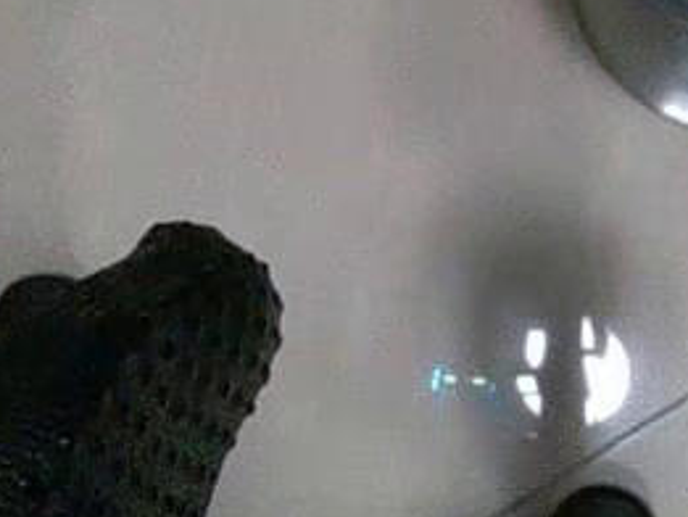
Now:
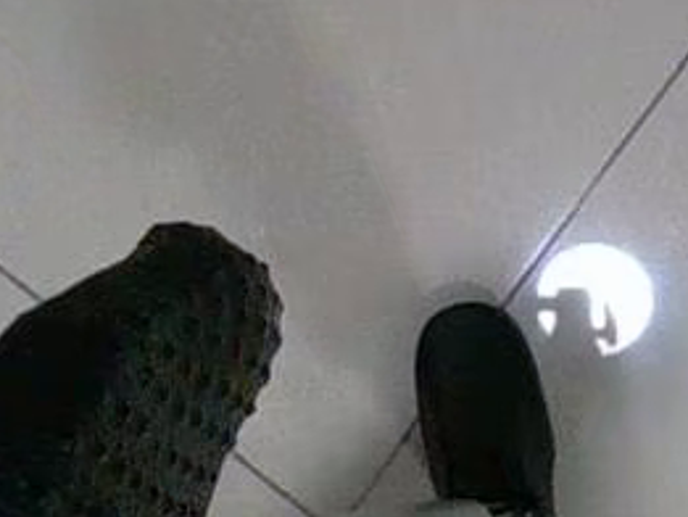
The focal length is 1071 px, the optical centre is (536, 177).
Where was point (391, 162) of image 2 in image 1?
[384, 351]
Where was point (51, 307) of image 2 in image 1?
on the gripper
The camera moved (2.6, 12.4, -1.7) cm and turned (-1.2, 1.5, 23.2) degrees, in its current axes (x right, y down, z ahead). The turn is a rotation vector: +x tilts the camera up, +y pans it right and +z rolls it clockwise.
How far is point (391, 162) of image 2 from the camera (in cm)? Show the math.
Same point in image 1: (384, 351)
Lens distortion: small
With the camera's turn undone = (384, 351) rotated by (1.2, -1.5, -23.2) degrees = (433, 380)
Disparity in y = 380 - 162 = 218 px
Pixels from centre = 380 - 177 = 203 px
Depth = (focal length * move down - pixels from centre * move ahead) / disparity = (1071 * 12.4 - 203 * (-1.7)) / 218 = (13280.4 - (-345.1)) / 218 = 13625.5 / 218 = 62.5 cm
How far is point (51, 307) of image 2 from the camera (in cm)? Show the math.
Same point in image 1: it moves with the camera, so can't triangulate
Depth: about 8.1 cm
